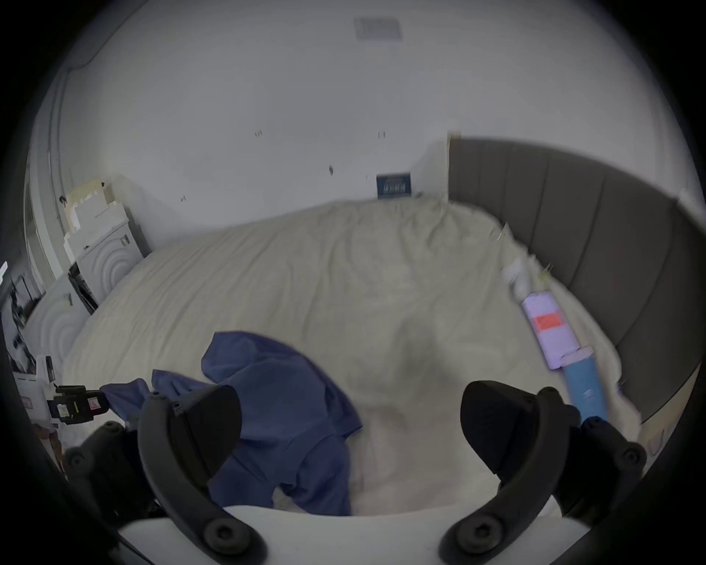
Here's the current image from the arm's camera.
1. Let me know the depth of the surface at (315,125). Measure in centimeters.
81.1 cm
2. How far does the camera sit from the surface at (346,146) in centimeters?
87.7 cm
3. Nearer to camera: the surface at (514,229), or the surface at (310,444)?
The surface at (310,444)
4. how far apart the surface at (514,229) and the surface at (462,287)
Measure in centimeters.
27.3 cm
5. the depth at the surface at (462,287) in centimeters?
37.4 cm
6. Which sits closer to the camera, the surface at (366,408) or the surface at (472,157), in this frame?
The surface at (366,408)
